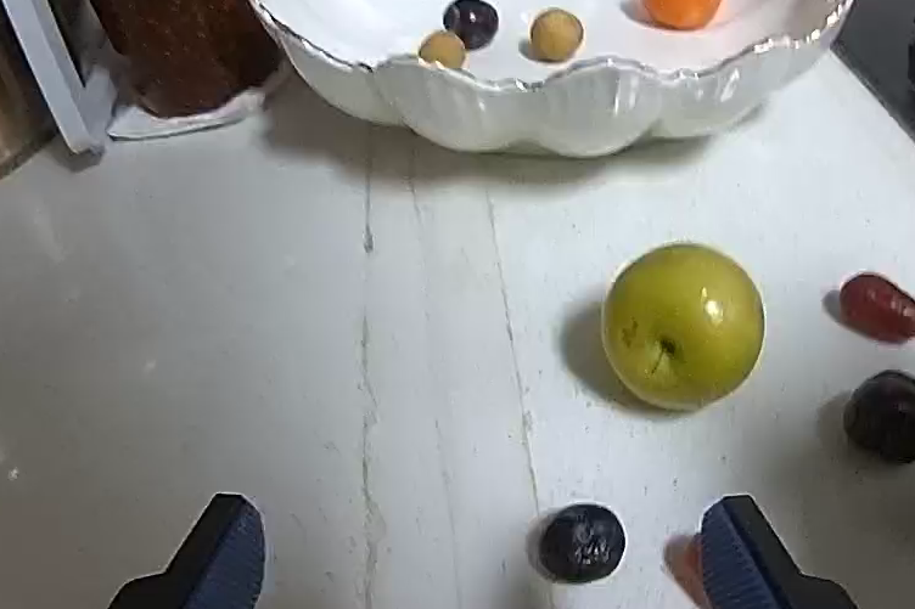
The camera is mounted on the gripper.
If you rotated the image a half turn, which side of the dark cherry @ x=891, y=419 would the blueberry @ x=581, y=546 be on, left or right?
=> right
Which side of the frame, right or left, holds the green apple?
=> right
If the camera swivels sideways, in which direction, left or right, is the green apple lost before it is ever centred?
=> left
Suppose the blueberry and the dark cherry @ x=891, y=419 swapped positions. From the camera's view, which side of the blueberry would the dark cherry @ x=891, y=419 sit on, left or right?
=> left
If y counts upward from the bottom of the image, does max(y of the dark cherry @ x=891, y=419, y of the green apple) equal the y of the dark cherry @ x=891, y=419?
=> no
